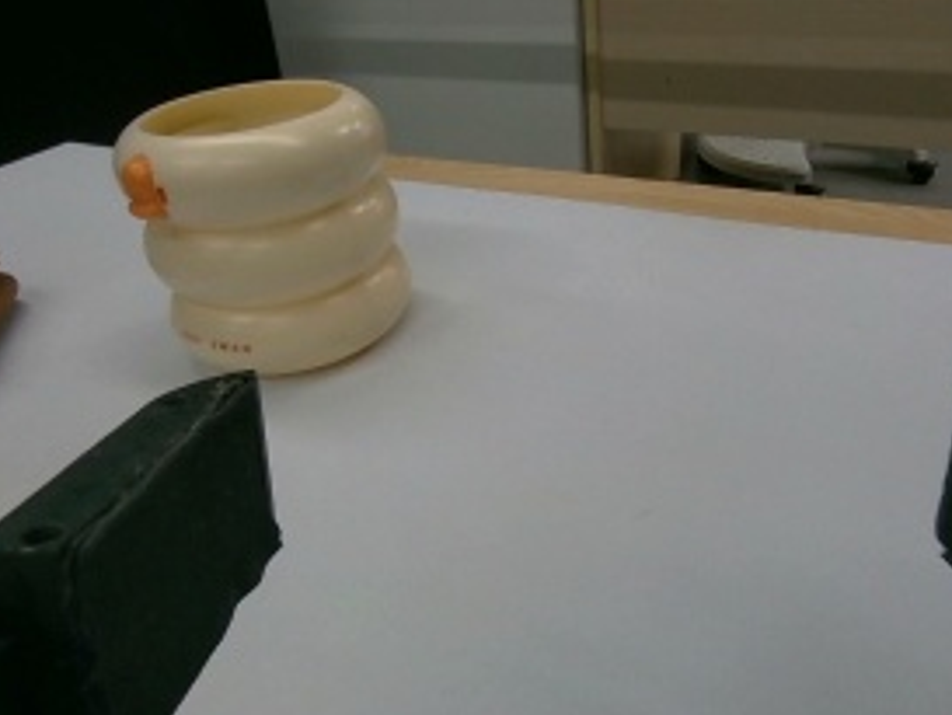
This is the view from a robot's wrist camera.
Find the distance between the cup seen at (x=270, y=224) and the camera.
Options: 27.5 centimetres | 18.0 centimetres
27.5 centimetres
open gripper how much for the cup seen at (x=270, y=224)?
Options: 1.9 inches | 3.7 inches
3.7 inches
